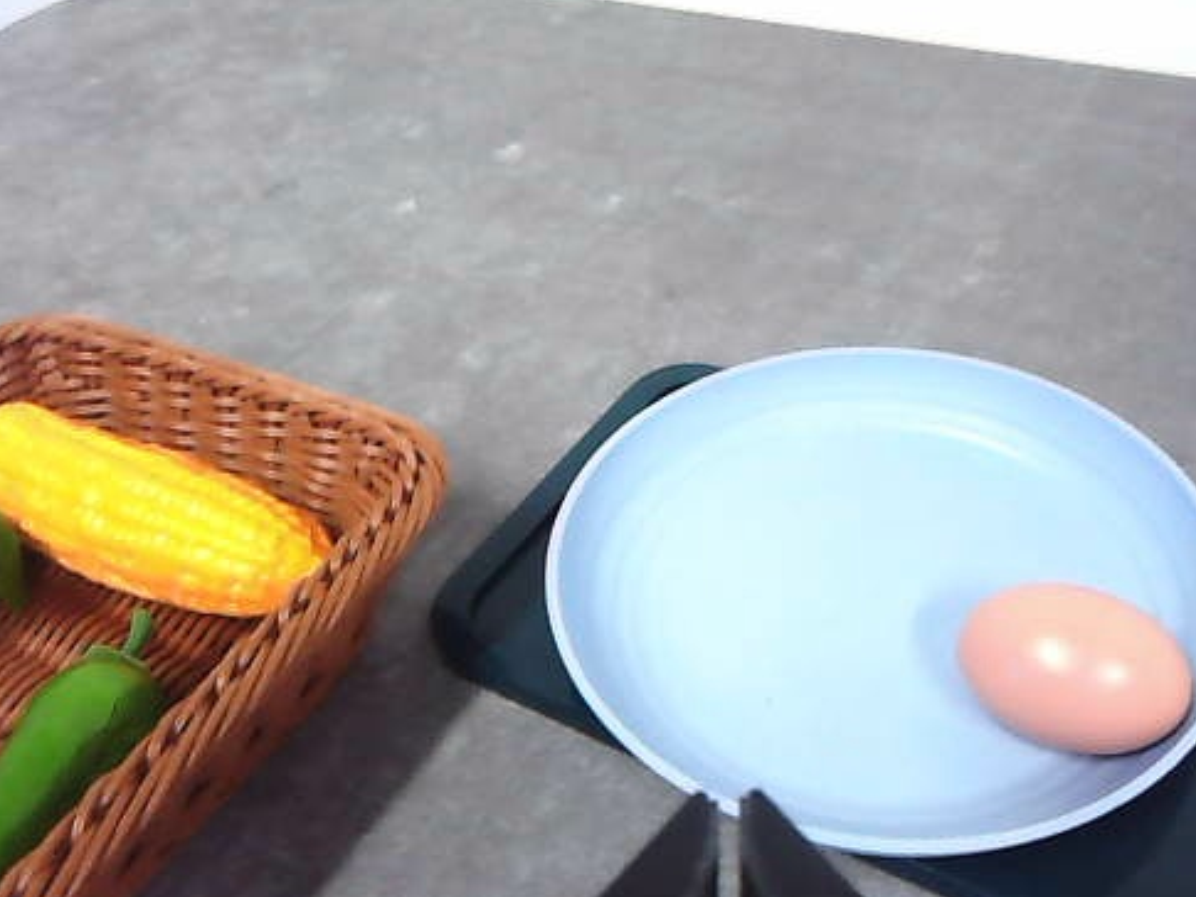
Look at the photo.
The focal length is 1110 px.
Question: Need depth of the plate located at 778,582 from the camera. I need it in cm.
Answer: About 35.0 centimetres.

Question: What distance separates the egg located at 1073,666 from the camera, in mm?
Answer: About 281 millimetres.

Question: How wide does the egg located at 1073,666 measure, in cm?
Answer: About 4.2 centimetres.

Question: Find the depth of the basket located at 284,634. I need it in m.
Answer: About 0.280 metres.

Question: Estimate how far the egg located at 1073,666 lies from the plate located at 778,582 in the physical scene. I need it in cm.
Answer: About 10.1 centimetres.

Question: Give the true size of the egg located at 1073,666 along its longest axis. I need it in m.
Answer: About 0.060 metres.

